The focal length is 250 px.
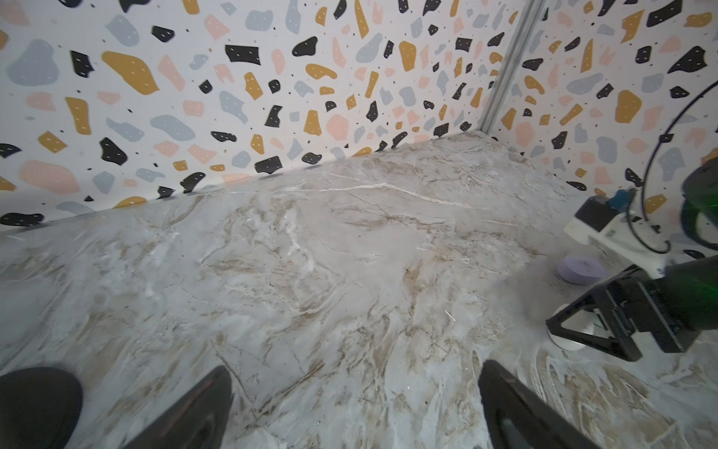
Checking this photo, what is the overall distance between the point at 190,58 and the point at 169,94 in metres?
0.063

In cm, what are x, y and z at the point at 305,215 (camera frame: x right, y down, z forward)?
(-8.9, -3.5, 46.0)

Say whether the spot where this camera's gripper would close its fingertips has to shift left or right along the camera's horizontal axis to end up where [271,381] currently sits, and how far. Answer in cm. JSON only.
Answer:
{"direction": "left", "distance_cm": 9.1}

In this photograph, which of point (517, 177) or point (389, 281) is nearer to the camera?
point (389, 281)

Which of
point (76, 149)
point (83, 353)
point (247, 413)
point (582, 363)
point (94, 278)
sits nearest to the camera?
point (247, 413)

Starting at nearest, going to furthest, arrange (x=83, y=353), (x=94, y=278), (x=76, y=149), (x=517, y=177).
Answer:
(x=83, y=353), (x=94, y=278), (x=76, y=149), (x=517, y=177)

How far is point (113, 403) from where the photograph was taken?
10.08 inches

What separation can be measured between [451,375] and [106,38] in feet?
1.979

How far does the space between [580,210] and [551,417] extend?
318 millimetres

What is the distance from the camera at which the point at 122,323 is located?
0.310 m

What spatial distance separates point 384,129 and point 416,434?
1.927 ft

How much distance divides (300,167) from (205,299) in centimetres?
35.6

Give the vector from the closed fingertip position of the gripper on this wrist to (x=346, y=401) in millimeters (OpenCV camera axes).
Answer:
(-7, 115, 178)

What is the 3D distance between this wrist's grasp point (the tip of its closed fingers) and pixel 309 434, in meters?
0.210

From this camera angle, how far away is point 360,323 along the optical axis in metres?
0.331

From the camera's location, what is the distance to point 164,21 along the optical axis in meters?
0.353

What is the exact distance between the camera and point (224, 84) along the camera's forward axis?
16.96 inches

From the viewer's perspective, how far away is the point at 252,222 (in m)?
0.440

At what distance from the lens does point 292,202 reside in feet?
1.579

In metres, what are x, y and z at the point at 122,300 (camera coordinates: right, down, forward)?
(-0.304, 0.078, 0.329)

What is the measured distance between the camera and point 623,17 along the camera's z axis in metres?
0.503

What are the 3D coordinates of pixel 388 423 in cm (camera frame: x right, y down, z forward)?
(3.6, 18.1, 26.1)

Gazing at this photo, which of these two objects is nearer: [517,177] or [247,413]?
[247,413]

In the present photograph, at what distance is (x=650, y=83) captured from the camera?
495mm

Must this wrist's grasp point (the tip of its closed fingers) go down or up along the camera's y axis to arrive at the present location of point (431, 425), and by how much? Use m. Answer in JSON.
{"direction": "down", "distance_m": 0.133}

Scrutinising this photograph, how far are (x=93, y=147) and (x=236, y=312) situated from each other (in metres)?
0.351

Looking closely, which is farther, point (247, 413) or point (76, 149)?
point (76, 149)
